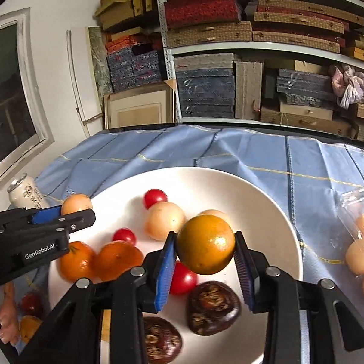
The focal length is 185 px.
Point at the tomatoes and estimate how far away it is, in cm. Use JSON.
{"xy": [155, 197], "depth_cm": 21.8}
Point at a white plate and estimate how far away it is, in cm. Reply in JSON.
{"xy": [267, 204], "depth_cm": 18.7}
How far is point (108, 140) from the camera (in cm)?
49.9
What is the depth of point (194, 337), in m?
0.116
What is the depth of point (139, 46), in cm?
109.5
